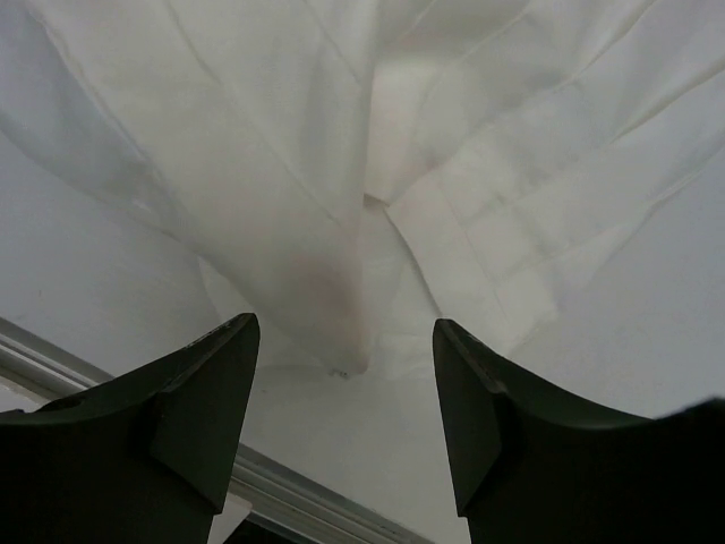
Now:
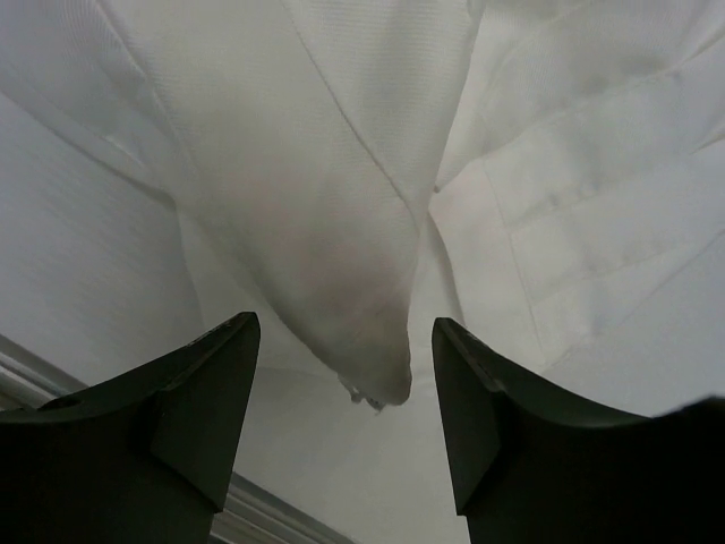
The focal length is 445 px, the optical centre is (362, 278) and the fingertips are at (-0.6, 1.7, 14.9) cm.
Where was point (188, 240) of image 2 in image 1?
[198, 258]
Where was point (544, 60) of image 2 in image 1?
[464, 88]
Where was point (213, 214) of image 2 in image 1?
[203, 247]
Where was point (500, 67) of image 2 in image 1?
[426, 100]
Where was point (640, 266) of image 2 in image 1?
[586, 246]
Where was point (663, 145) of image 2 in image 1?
[583, 141]
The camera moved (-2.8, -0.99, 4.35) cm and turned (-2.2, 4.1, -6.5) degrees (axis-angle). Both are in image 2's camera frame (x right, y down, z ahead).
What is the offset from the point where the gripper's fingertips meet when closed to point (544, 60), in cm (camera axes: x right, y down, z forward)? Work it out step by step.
Match in image 1: (464, 88)
Lens distortion: small
Without the rotation = (464, 88) rotated by (2.2, -4.1, 6.5) degrees = (454, 82)
Disparity in x = 454 - 544 = -90 px
Pixels from centre = 454 - 362 = 92 px
Depth = (focal length · move right - pixels from centre · move ahead) / disparity = (445 · (-2.8) - 92 · 4.35) / (-90) = (-1246 - 400.2) / (-90) = -1646.2 / (-90) = 18.3 cm
Right of the camera ≈ 7.6 cm
Down from the camera ≈ -9.1 cm
Offset = (right, down, depth) - fingertips = (7.6, -9.1, 18.3) - (-0.6, 1.7, 14.9) = (8.2, -10.8, 3.4) cm
Would closing now pinch that exact spot? no
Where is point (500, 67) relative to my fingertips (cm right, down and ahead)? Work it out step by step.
Match in image 1: (426, 100)
Lens distortion: small
Without the rotation = (426, 100) rotated by (2.2, -4.1, 6.5) degrees = (415, 88)
Disparity in x = 415 - 500 = -85 px
Pixels from centre = 415 - 362 = 53 px
Depth = (focal length · move right - pixels from centre · move ahead) / disparity = (445 · (-2.8) - 53 · 4.35) / (-85) = (-1246 - 230.55) / (-85) = -1476.55 / (-85) = 17.4 cm
Right of the camera = (x - centre x) · depth / focal length = (500 - 362) · 17.4 / 445 = 5.4 cm
Down from the camera = (y - centre y) · depth / focal length = (67 - 278) · 17.4 / 445 = -8.3 cm
Offset = (right, down, depth) - fingertips = (5.4, -8.3, 17.4) - (-0.6, 1.7, 14.9) = (6.0, -10.0, 2.5) cm
Would closing now pinch that exact spot? no
